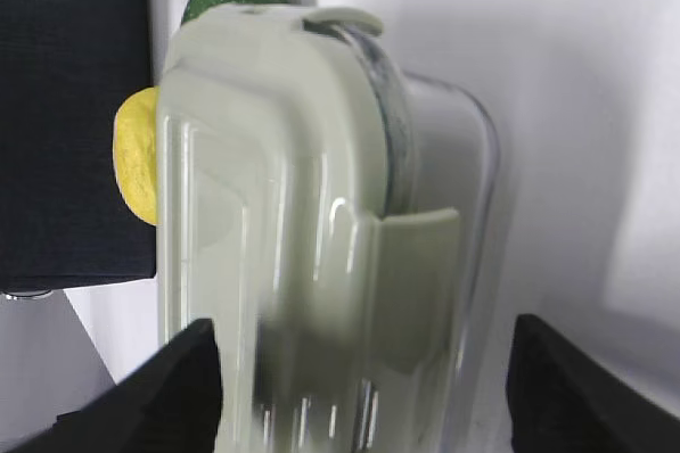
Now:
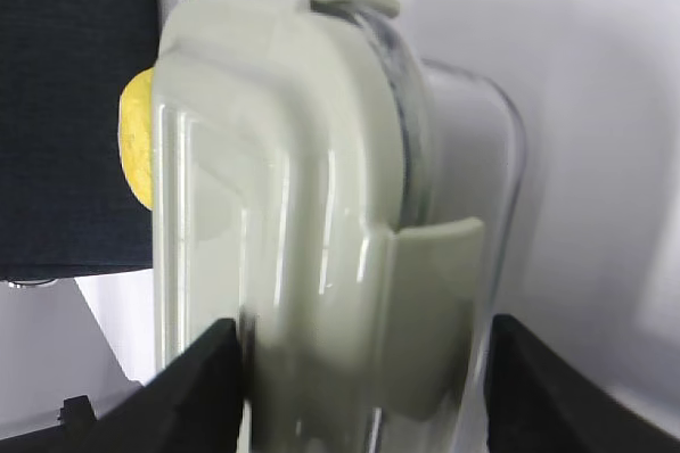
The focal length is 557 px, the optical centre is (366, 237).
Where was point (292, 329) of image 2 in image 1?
[290, 311]
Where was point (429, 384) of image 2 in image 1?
[417, 359]
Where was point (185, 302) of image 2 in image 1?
[188, 300]
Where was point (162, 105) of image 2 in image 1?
[167, 117]
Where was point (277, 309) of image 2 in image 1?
[276, 294]
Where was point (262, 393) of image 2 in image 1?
[263, 369]
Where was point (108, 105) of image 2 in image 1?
[103, 124]
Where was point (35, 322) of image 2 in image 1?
[23, 343]
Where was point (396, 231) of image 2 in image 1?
[382, 218]
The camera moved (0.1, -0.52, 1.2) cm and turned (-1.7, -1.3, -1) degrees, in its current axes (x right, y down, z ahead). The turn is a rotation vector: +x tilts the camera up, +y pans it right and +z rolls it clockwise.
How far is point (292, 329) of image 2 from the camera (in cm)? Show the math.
In image 1: (290, 311)
Lens distortion: small
Without the rotation = (290, 311) rotated by (1.7, 1.3, 1) degrees = (302, 293)
Parallax in y = 293 - 329 = -36 px
Pixels from centre = 293 - 237 = 56 px
Depth = (focal length × move down - pixels from centre × move ahead) / parallax = (557 × (-0.52) - 56 × 1.2) / (-36) = (-289.64 - 67.2) / (-36) = -356.84 / (-36) = 9.9 cm
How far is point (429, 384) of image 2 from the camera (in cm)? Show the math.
In image 1: (417, 359)
Lens distortion: small
Without the rotation = (417, 359) rotated by (1.7, 1.3, 1) degrees = (427, 343)
Parallax in y = 343 - 384 = -41 px
Pixels from centre = 343 - 237 = 106 px
Depth = (focal length × move down - pixels from centre × move ahead) / parallax = (557 × (-0.52) - 106 × 1.2) / (-41) = (-289.64 - 127.2) / (-41) = -416.84 / (-41) = 10.2 cm
